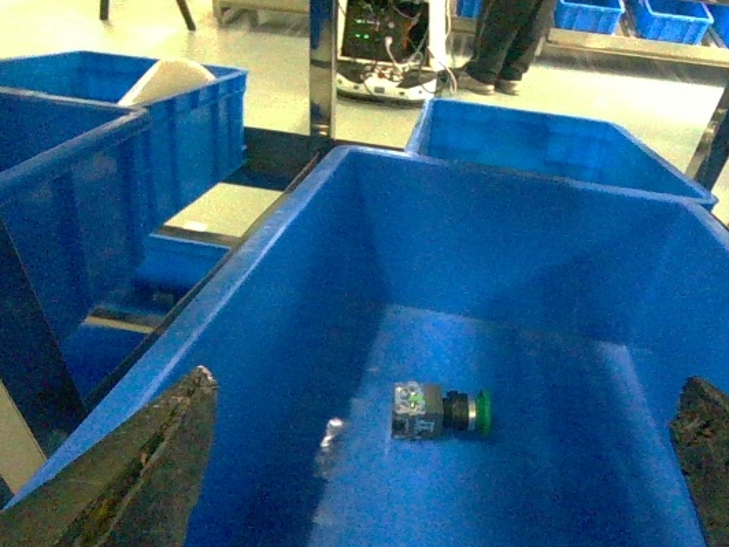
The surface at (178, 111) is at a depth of 73.4 cm.
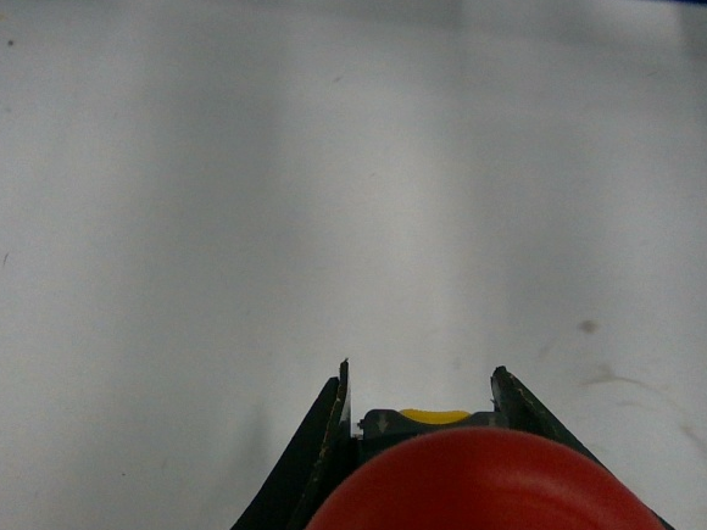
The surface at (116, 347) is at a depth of 15.4 cm.
